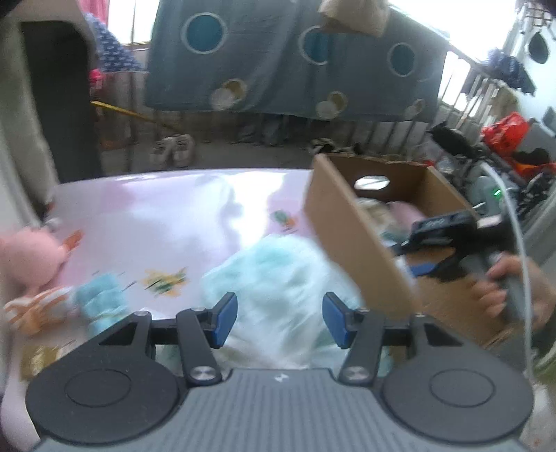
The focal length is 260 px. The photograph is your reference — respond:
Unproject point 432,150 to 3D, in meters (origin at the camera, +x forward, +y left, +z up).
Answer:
(1.518, -1.034, 0.601)

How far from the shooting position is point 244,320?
233 millimetres

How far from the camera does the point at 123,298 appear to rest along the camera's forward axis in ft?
0.975

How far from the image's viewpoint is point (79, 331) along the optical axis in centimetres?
24.9

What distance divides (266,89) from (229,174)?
0.911m

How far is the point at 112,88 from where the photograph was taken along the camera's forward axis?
1022mm

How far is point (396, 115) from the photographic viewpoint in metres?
1.368

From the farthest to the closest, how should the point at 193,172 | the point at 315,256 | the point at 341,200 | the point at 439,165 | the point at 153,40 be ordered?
the point at 439,165, the point at 153,40, the point at 193,172, the point at 341,200, the point at 315,256

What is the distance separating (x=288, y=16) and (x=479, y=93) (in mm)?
1479

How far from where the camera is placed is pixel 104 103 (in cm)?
100.1

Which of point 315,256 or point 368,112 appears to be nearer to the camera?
point 315,256

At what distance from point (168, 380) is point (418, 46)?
169.2 cm

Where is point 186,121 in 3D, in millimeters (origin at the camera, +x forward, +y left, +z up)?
(1285, 549, 650)

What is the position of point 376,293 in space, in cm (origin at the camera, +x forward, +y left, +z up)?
(28.7, -11.0, -6.7)

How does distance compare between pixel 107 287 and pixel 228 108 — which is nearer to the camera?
pixel 107 287

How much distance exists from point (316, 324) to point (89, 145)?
859 mm

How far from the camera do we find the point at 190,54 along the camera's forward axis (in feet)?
3.128

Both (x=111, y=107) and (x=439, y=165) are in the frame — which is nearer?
(x=111, y=107)

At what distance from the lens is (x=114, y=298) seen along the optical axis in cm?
27.8

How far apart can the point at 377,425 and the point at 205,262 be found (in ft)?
1.168

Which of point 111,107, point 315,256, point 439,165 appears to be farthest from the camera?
point 439,165

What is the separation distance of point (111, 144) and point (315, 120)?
119.6 cm

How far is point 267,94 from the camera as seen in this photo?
1196 millimetres
